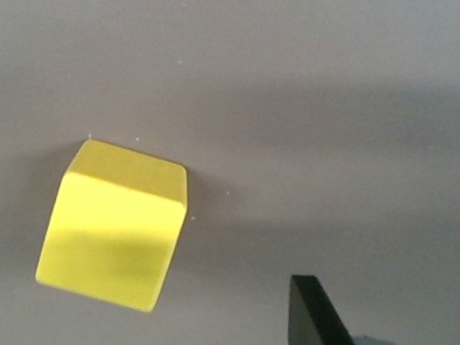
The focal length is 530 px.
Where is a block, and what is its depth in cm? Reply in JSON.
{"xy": [118, 217], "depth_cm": 20.5}
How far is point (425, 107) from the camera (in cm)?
24.3
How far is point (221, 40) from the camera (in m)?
0.24
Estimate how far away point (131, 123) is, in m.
0.25
